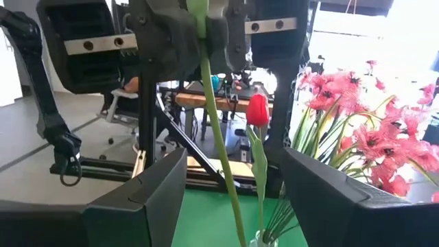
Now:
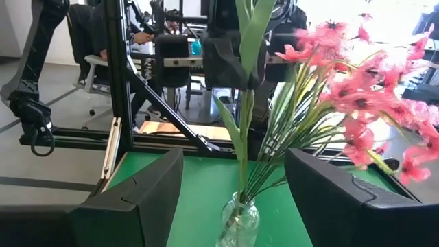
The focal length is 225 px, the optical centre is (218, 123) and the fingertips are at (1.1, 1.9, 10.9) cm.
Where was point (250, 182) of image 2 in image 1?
[273, 221]
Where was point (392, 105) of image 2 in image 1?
[417, 153]
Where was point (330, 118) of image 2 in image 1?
[355, 162]
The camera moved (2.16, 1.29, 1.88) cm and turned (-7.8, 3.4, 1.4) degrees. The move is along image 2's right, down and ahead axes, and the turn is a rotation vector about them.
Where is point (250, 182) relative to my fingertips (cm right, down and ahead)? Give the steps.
Match in image 1: (273, 221)
Lens distortion: small
Corrected for the turn = (273, 221) rotated by (7.8, -3.4, -1.4) degrees = (259, 184)
Shift in x = 259 - 250 = 9 px, too small to triangulate
Estimated depth ≈ 32.0 cm
Right of the camera = (x - centre x) * depth / focal length = (250 - 218) * 32.0 / 225 = 4.6 cm
Down from the camera = (y - centre y) * depth / focal length = (182 - 123) * 32.0 / 225 = 8.4 cm
From the fingertips = (right, down, depth) - fingertips = (4.6, 8.4, 32.0) - (1.1, 1.9, 10.9) = (3.5, 6.5, 21.1) cm
Between the fingers? no
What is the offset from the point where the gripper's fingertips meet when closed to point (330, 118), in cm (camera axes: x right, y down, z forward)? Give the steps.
Match in image 1: (355, 162)
Lens distortion: small
Corrected for the turn = (355, 162) rotated by (7.8, -3.4, -1.4) degrees = (336, 127)
Shift in y = 127 - 118 = 9 px, too small to triangulate
Estimated depth ≈ 21.7 cm
Right of the camera ≈ 11.0 cm
Down from the camera ≈ -0.5 cm
From the fingertips = (right, down, depth) - fingertips = (11.0, -0.5, 21.7) - (1.1, 1.9, 10.9) = (9.9, -2.4, 10.8) cm
Between the fingers? no
